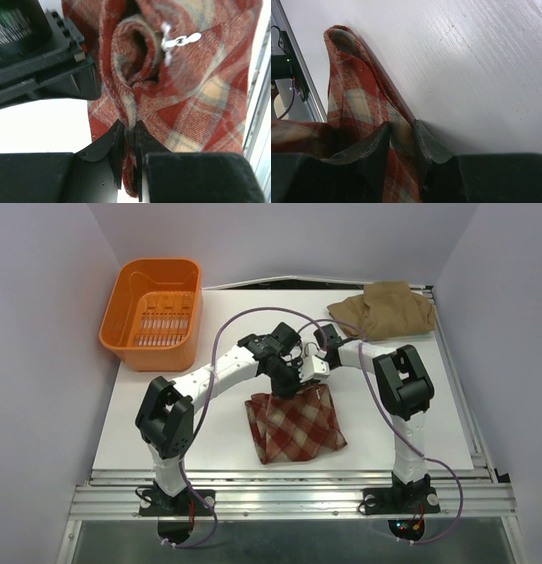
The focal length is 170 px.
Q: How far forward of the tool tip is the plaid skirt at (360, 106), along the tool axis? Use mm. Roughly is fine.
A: 29 millimeters
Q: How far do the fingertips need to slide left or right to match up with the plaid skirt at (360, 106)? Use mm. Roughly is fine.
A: left 44 millimeters
